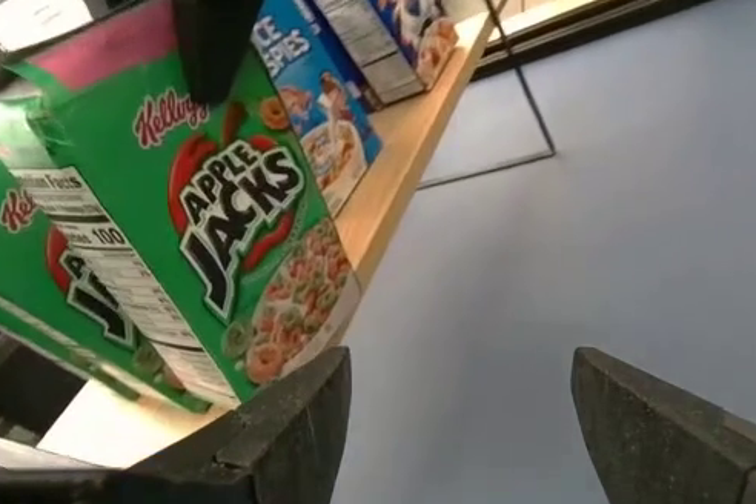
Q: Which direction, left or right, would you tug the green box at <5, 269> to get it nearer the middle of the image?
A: Right.
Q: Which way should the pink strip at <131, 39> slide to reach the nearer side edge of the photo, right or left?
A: Left.
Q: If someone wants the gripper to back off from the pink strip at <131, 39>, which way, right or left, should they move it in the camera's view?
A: Right.
